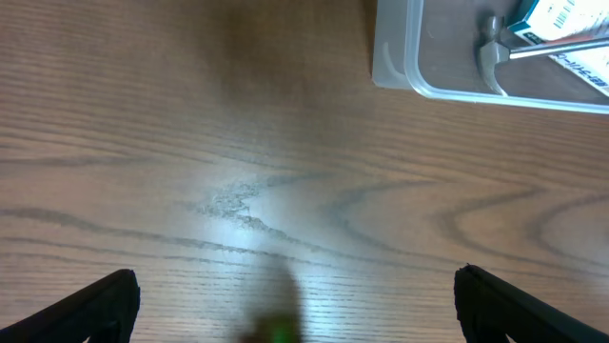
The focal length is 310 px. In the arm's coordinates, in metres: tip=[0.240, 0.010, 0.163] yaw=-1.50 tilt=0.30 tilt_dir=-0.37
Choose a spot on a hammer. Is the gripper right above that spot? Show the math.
Hammer: at (496, 53)
Going straight down, the gripper lands at: (279, 174)
Offset right in the image ≈ 0.188 m
Offset up in the image ≈ 0.104 m
Image right, in the arm's axes = (cos(yaw), sin(yaw)) = (cos(-1.50), sin(-1.50)) = (0.071, -0.997)
Image up, in the arm's axes = (-sin(yaw), cos(yaw)) = (0.997, 0.071)
Move = offset right * image right + offset up * image up = 0.188 * (0.071, -0.997) + 0.104 * (0.997, 0.071) = (0.117, -0.180) m
Target = tip + move = (0.240, 0.010) + (0.117, -0.180) = (0.357, -0.170) m
Distance to move = sqrt(0.117^2 + (-0.180)^2) = 0.215 m
Lined up (within 0.02 m)? 0.215 >= 0.02, so no
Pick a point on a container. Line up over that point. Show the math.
Container: at (428, 38)
Going straight down, the gripper lands at: (279, 174)
Offset right in the image ≈ 0.125 m
Offset up in the image ≈ 0.114 m
Image right, in the arm's axes = (cos(yaw), sin(yaw)) = (cos(-1.50), sin(-1.50)) = (0.071, -0.997)
Image up, in the arm's axes = (-sin(yaw), cos(yaw)) = (0.997, 0.071)
Move = offset right * image right + offset up * image up = 0.125 * (0.071, -0.997) + 0.114 * (0.997, 0.071) = (0.123, -0.117) m
Target = tip + move = (0.240, 0.010) + (0.123, -0.117) = (0.363, -0.107) m
Distance to move = sqrt(0.123^2 + (-0.117)^2) = 0.170 m
Lined up already (within 0.02 m)? 0.170 >= 0.02, so no
